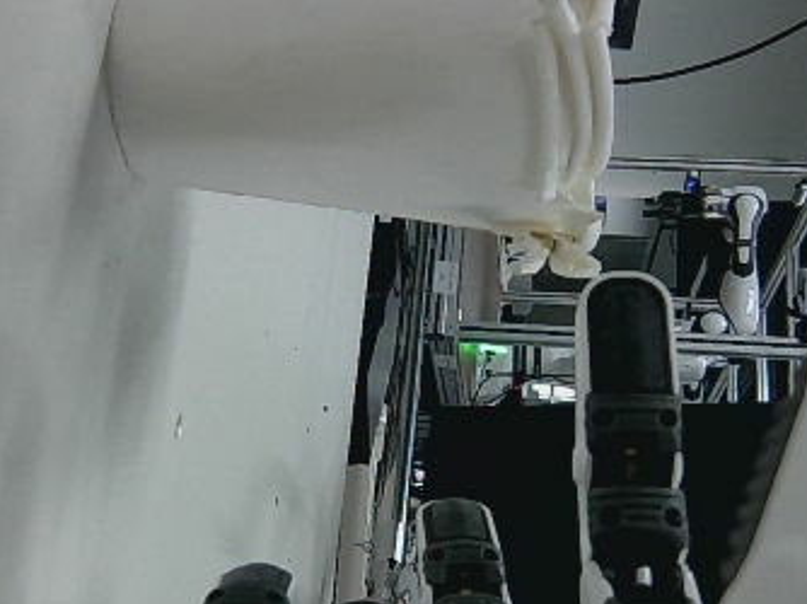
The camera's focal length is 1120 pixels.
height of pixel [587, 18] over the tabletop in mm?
It's 104 millimetres up.
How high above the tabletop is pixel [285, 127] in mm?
It's 41 millimetres up.
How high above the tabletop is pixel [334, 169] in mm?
Its height is 51 millimetres.
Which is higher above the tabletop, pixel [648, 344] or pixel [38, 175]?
It's pixel [648, 344].
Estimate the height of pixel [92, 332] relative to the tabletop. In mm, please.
It's 0 millimetres up.
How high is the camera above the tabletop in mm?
It's 95 millimetres up.
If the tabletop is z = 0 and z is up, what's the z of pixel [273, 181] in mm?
It's 35 millimetres up.
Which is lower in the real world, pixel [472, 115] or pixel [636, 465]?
It's pixel [472, 115].
